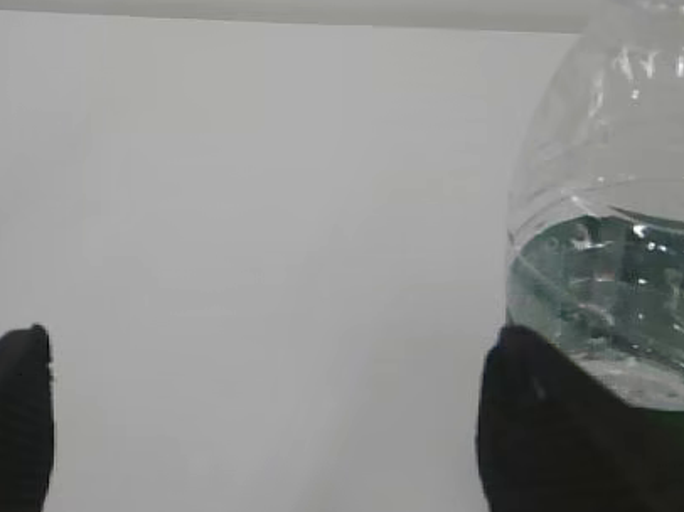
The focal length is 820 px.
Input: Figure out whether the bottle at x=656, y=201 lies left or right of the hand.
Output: Right
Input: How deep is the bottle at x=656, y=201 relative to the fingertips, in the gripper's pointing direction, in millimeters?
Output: 42 mm
